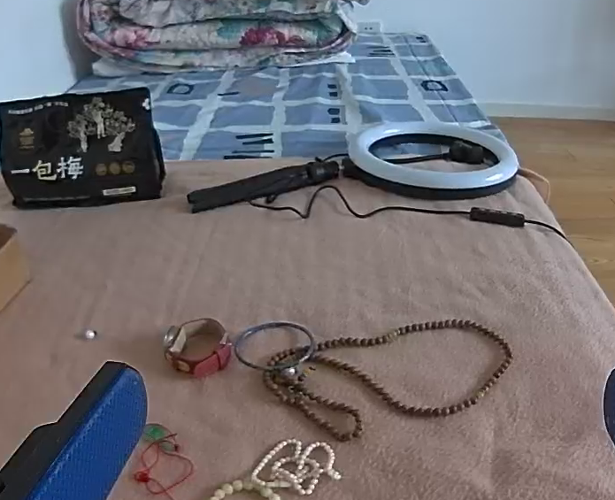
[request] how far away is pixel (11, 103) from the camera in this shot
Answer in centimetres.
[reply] around 65.0 cm
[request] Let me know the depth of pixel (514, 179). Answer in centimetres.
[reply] around 72.4 cm
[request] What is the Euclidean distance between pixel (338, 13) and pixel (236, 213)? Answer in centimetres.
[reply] around 77.5 cm
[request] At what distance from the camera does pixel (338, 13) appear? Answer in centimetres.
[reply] around 122.7 cm
